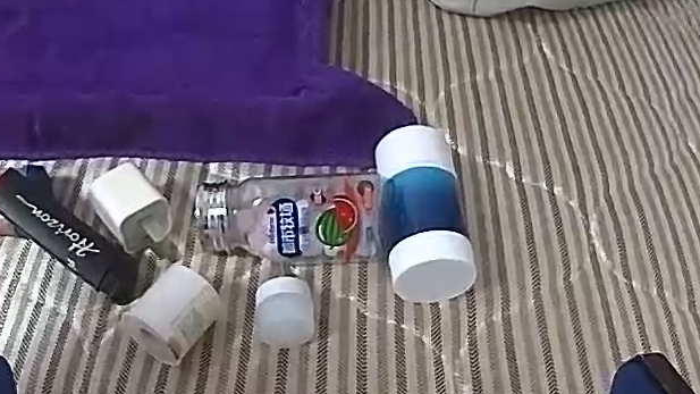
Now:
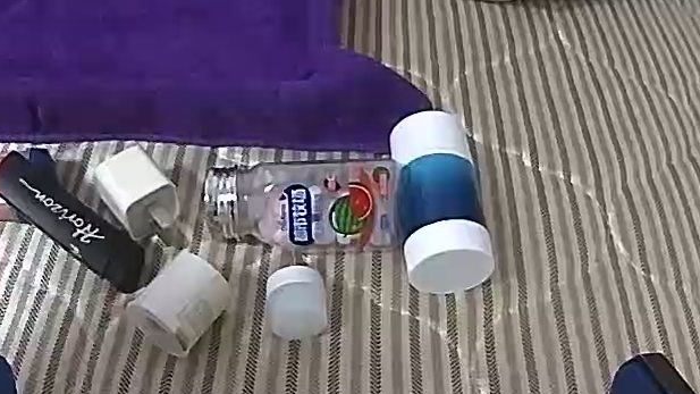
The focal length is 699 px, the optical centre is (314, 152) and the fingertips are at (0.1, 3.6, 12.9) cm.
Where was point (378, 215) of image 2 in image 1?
[363, 227]
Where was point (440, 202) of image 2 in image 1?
[424, 213]
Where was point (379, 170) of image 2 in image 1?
[364, 184]
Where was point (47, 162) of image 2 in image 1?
[43, 179]
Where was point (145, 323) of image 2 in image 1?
[139, 333]
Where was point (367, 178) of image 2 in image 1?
[352, 192]
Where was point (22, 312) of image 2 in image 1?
[20, 324]
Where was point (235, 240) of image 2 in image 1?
[225, 252]
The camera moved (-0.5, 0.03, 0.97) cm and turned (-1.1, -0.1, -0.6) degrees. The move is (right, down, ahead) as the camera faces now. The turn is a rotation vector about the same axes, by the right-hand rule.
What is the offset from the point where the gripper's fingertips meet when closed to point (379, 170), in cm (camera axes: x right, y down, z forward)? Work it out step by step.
In image 1: (364, 184)
Lens distortion: small
Without the rotation = (364, 184) rotated by (1.1, 0.1, 0.6) degrees = (365, 171)
Disparity in x = 365 - 379 = -14 px
Pixels from centre = 365 - 314 = 51 px
Depth = (focal length * move right - pixels from centre * move ahead) / disparity = (699 * (-0.5) - 51 * 0.97) / (-14) = (-349.5 - 49.47) / (-14) = -398.97 / (-14) = 28.5 cm
Right of the camera = (x - centre x) * depth / focal length = (379 - 314) * 28.5 / 699 = 2.7 cm
Down from the camera = (y - centre y) * depth / focal length = (170 - 152) * 28.5 / 699 = 0.7 cm
Offset = (right, down, depth) - fingertips = (2.7, 0.7, 28.5) - (0.1, 3.6, 12.9) = (2.6, -2.9, 15.6) cm
Would closing now pinch that exact spot? no
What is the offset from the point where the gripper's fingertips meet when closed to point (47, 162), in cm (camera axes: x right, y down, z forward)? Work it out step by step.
In image 1: (43, 179)
Lens distortion: too large to triangulate
Estimated depth ~ 31.1 cm
Right of the camera ~ -12.5 cm
Down from the camera ~ 0.5 cm
Offset = (right, down, depth) - fingertips = (-12.5, 0.5, 31.1) - (0.1, 3.6, 12.9) = (-12.6, -3.1, 18.2) cm
Would closing now pinch that exact spot? no
